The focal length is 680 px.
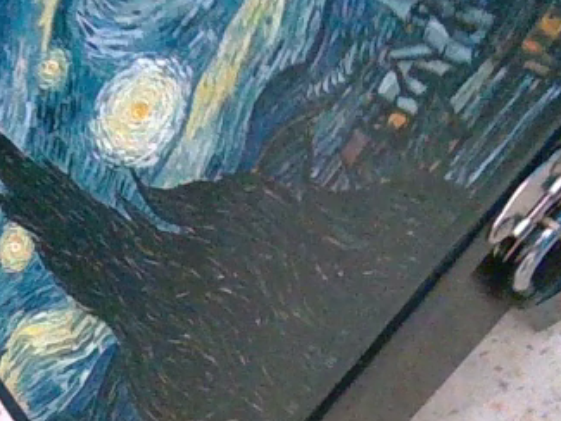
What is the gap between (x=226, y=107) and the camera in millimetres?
168

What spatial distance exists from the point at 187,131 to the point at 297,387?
0.229 feet

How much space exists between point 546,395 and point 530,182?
91 millimetres

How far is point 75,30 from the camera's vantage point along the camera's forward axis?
0.198m

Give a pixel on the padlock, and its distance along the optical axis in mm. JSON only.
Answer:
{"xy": [549, 233], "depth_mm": 156}

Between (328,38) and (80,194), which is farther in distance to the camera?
(80,194)

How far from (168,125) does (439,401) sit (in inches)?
4.63

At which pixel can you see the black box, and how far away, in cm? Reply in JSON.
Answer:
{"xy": [195, 131], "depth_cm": 17.0}

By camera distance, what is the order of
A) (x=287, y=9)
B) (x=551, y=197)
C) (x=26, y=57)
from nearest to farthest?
(x=551, y=197) → (x=287, y=9) → (x=26, y=57)

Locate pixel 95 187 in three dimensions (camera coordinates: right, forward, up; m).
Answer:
(-0.050, 0.180, 0.006)

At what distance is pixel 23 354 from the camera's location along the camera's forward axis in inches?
6.91

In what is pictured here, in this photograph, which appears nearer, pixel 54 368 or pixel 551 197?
pixel 551 197

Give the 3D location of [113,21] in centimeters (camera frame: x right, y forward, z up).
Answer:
(-4.7, 19.2, 5.3)

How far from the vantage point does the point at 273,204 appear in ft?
0.509

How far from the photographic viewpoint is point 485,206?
13.6 cm

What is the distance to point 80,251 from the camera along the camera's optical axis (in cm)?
17.6

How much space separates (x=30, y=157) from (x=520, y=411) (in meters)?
0.161

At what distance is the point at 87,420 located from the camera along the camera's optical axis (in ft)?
0.527

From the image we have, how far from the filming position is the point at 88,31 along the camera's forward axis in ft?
0.642
